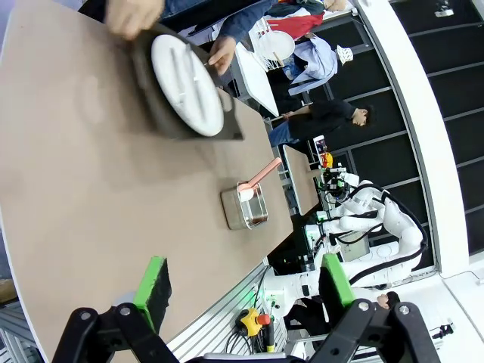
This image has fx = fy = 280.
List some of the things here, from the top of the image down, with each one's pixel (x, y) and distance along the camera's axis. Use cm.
- white round plate: [280, 43]; 166.4 cm
- pink handled spatula: [249, 185]; 73.2 cm
- square metal container: [250, 214]; 83.5 cm

